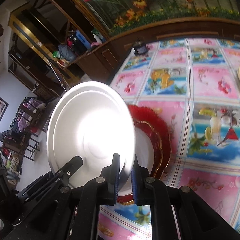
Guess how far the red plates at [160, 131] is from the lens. 200 mm
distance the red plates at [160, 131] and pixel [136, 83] 221 mm
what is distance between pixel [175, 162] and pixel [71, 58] 1841 mm
